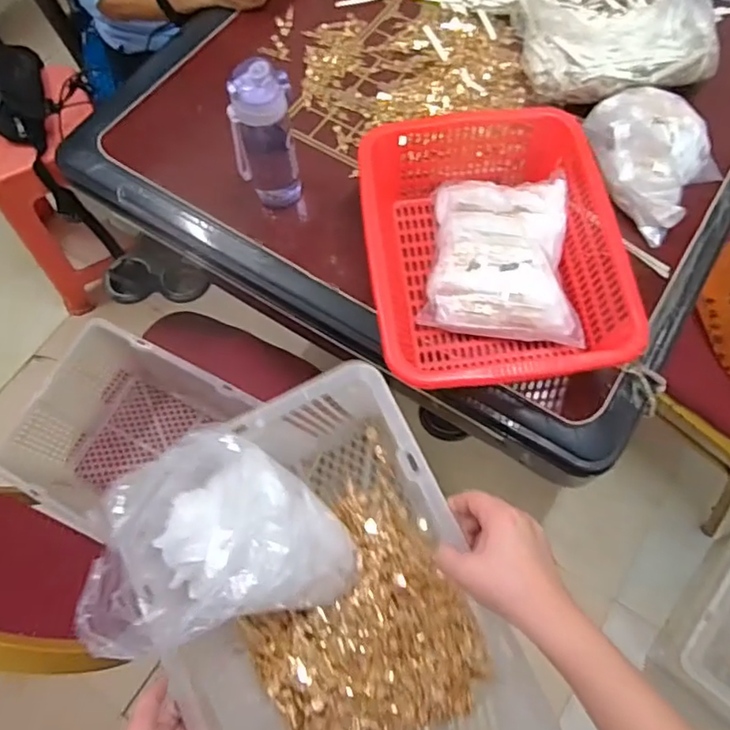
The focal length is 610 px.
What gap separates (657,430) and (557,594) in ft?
3.801

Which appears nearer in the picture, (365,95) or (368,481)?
(368,481)

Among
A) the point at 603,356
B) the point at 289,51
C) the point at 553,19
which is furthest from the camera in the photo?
the point at 289,51

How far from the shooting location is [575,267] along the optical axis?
814 millimetres

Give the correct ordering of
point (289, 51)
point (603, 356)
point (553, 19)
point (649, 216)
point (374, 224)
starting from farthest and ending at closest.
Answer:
point (289, 51) → point (553, 19) → point (649, 216) → point (374, 224) → point (603, 356)

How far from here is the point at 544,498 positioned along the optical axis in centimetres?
146.2

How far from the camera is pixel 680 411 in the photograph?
46.64 inches

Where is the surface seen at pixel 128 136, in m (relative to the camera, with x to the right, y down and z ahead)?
(-0.378, -0.369, 0.988)

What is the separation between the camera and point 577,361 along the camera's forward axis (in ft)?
2.249

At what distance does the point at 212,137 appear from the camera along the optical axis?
986 mm

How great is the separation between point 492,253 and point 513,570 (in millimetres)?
470

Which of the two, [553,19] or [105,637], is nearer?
[105,637]

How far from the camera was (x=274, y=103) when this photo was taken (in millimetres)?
768

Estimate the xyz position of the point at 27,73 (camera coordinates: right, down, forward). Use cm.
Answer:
(-72.2, -62.8, 132.3)

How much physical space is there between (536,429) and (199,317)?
2.561 feet

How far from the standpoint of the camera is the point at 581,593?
1.418m

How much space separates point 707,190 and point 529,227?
1.061 ft

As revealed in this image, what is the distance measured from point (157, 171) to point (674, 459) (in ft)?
4.282

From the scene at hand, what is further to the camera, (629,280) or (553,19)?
(553,19)

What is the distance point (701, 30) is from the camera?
919mm

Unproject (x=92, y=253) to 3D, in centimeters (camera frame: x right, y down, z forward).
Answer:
(-77.6, -32.0, 176.9)

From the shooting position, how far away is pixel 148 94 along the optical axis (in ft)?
3.451

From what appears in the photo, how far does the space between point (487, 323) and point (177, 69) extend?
73.4cm
